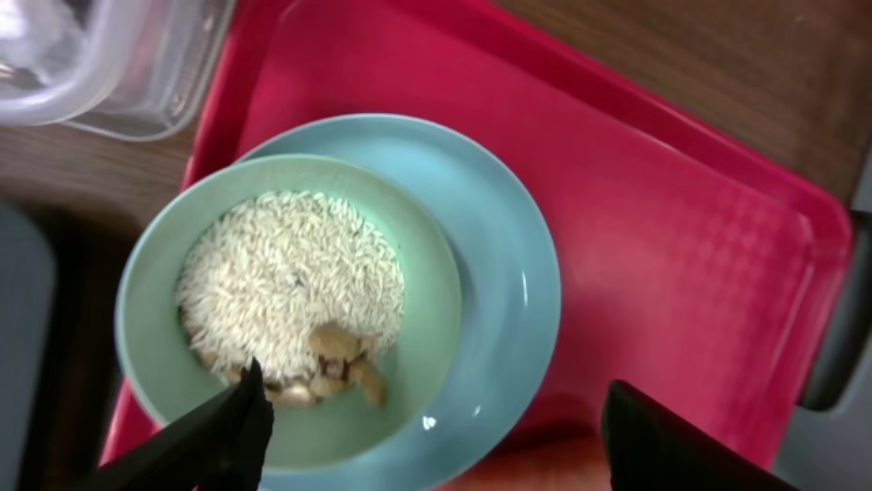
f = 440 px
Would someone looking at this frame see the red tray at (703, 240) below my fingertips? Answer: No.
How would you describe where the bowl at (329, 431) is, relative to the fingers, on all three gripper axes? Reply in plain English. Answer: The arm brings its fingertips to the bowl at (329, 431) by translating the gripper 4 centimetres to the left, 7 centimetres down and 6 centimetres forward.
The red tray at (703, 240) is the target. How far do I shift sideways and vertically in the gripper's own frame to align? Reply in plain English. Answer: Aligning the claw with the red tray at (703, 240) in gripper coordinates takes 17 centimetres to the right and 5 centimetres down.
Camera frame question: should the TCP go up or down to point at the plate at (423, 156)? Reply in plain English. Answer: In the camera picture, the jaws need to travel toward the plate at (423, 156) by going up.
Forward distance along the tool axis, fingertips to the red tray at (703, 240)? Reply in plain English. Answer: In the gripper's forward direction, the gap from the tips to the red tray at (703, 240) measures 18 centimetres.
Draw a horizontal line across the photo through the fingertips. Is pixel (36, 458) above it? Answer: No.
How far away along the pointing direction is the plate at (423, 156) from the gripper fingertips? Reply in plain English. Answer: The remaining forward travel before the fingers are even with the plate at (423, 156) is 13 centimetres.
